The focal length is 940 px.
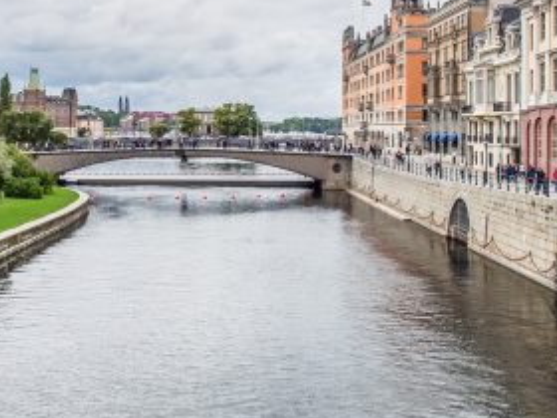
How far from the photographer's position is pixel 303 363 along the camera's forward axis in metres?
32.6

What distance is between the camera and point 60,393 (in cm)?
2856

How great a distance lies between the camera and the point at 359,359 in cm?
3320

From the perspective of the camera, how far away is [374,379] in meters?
30.8

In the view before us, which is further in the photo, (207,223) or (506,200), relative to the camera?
(207,223)

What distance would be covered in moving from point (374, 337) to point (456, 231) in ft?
105

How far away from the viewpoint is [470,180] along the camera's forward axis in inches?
2557

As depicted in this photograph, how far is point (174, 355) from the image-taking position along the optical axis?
33.3 m

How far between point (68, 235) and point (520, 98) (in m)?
36.7

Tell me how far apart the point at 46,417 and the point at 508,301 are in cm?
2480

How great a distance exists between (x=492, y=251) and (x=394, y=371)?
26953mm

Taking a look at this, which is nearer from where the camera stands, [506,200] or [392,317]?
[392,317]

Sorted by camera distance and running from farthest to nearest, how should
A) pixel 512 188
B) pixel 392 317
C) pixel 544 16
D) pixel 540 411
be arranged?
pixel 544 16
pixel 512 188
pixel 392 317
pixel 540 411

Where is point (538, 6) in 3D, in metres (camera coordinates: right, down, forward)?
(17.74, -13.89, 65.31)

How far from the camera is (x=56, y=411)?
26.8m

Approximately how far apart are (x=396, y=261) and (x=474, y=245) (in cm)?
668

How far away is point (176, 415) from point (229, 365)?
5664mm

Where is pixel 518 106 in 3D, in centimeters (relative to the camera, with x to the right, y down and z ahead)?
(1907, -826, 7657)

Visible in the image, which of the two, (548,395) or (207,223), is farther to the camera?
(207,223)

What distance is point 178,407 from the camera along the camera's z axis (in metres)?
27.4

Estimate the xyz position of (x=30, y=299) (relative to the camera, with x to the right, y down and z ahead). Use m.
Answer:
(-11.63, 4.26, 43.67)

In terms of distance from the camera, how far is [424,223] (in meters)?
76.1

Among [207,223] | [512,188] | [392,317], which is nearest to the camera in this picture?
[392,317]
